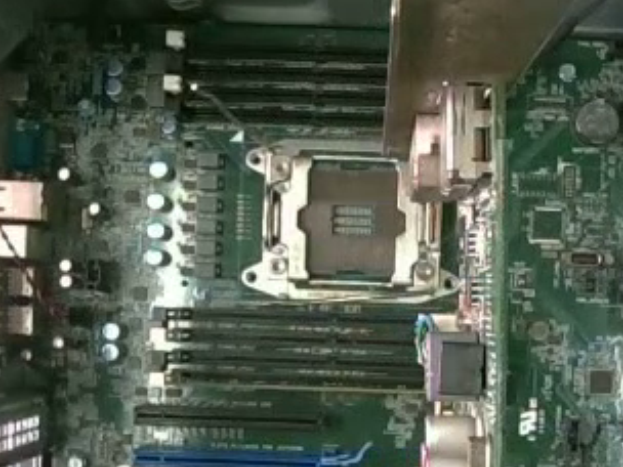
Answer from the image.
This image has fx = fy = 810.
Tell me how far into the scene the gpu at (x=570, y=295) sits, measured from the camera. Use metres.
Roughly 0.375 m.

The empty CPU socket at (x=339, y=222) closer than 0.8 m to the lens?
Yes.

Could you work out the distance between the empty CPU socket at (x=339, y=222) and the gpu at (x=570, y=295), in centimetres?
Roughly 11.6 cm.

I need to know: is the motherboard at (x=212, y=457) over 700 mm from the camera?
No.

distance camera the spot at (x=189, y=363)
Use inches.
Roughly 15.3 in.

